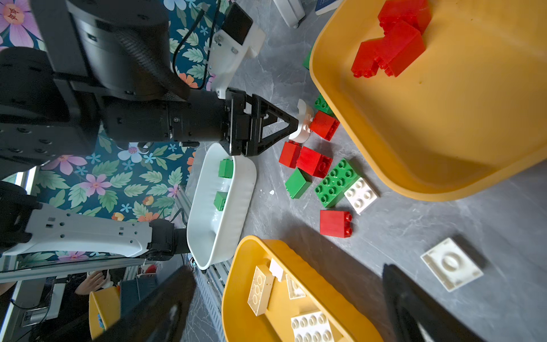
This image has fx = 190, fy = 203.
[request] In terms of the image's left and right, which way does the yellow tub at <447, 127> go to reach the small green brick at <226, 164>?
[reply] Left.
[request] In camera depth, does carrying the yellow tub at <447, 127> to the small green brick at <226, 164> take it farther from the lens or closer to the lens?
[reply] Farther.
